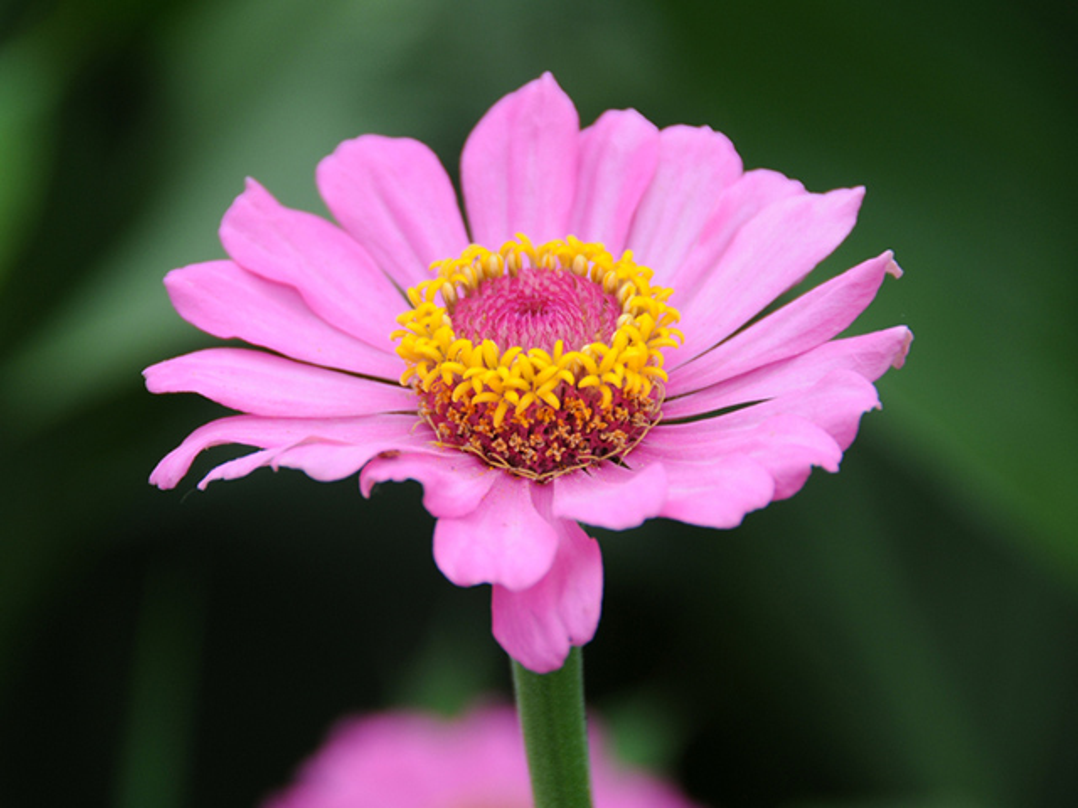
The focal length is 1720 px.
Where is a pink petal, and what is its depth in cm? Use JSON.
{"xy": [275, 386], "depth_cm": 15.6}
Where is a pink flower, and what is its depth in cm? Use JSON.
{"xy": [536, 344], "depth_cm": 16.4}
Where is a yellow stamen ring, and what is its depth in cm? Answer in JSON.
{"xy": [538, 381], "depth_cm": 15.7}
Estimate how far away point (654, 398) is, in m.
0.164
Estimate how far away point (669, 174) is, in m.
0.174
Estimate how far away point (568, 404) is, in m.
0.159
